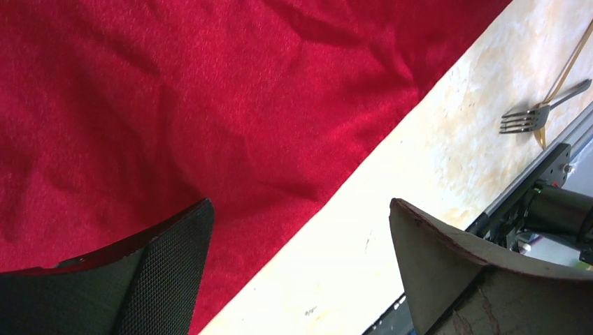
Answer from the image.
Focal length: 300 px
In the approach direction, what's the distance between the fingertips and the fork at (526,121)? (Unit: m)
Something like 0.147 metres.
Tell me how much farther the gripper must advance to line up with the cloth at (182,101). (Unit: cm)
I'd say 2.6 centimetres.
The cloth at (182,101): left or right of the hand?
Looks like left.
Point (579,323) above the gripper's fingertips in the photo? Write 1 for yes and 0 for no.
0.
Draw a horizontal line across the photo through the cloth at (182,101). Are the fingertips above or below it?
In the photo, the fingertips are below the cloth at (182,101).
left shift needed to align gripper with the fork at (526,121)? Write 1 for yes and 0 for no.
0
